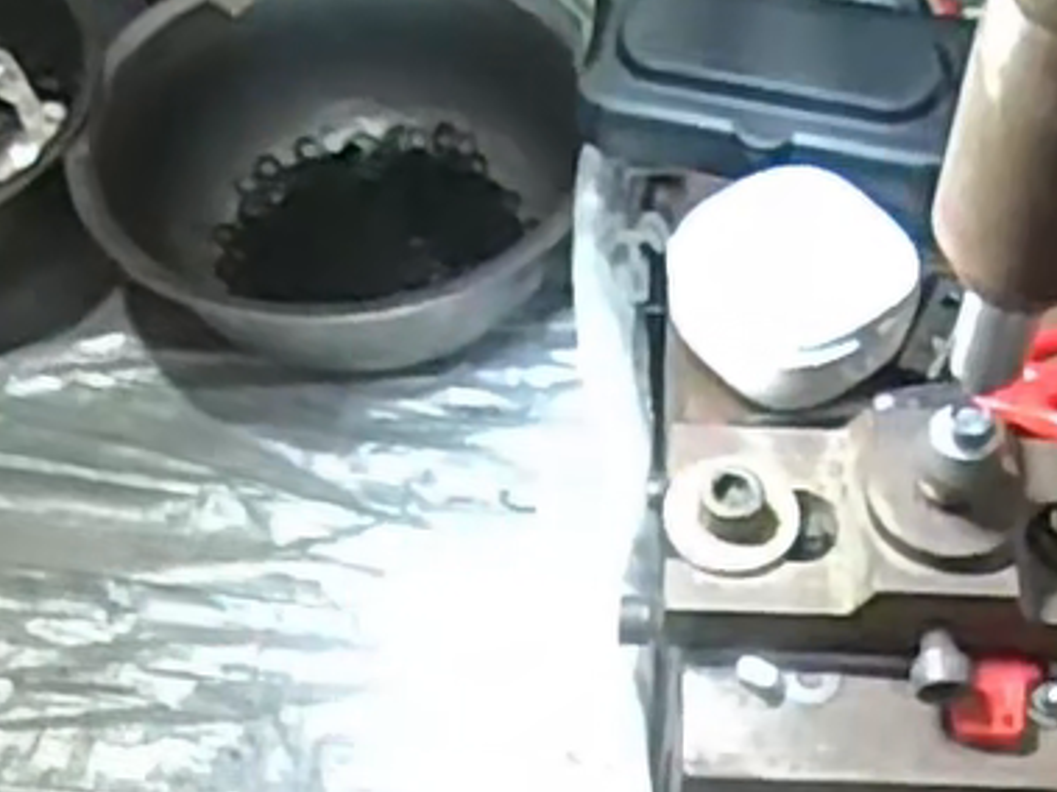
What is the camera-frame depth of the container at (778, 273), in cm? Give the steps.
Edge pixels: (666, 288), (921, 288)
Physical size across the view ~ 6.2 cm
Size in pixels = 921 - 666 = 255 px
Focal length ~ 1670 px
Distance = focal length * physical size / size in pixels = 1670 * 6.2 / 255 = 40.6 cm
